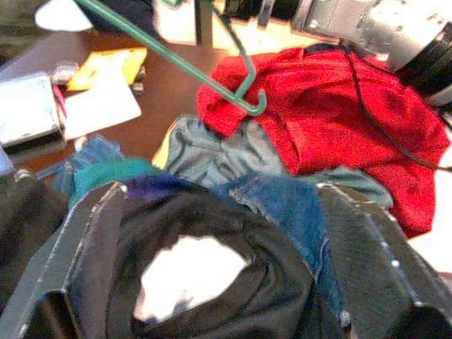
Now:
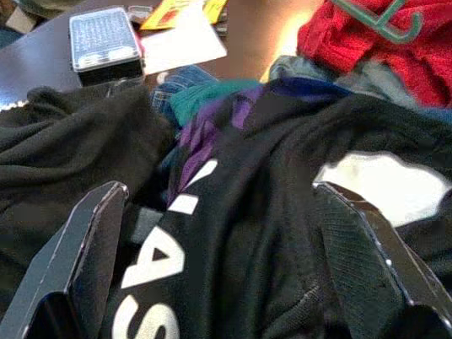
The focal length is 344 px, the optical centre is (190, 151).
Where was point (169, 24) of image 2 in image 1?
[93, 84]
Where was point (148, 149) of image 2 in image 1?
[43, 233]
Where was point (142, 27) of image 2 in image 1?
[68, 88]
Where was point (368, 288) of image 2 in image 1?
on the gripper
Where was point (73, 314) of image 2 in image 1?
on the gripper
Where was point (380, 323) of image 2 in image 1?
on the gripper
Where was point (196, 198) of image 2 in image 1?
hidden
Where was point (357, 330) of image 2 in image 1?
on the gripper
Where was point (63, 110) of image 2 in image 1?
out of view
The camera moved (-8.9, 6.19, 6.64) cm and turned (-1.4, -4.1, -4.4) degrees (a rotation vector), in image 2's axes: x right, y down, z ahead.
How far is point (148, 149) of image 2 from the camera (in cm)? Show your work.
In image 1: (43, 233)
Lens distortion: small
Without the rotation = (43, 233) rotated by (1.4, 4.1, 4.4) degrees = (67, 212)
Disparity in x = 67 - 148 = -81 px
Pixels from centre = 67 - 190 = -123 px
Depth = (focal length * move right - pixels from centre * move ahead) / disparity = (344 * (-8.9) - (-123) * 6.64) / (-81) = (-3061.6 - (-816.72)) / (-81) = -2244.88 / (-81) = 27.7 cm
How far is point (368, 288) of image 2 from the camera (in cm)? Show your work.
In image 1: it moves with the camera, so can't triangulate
Depth by eye ~ 7.8 cm
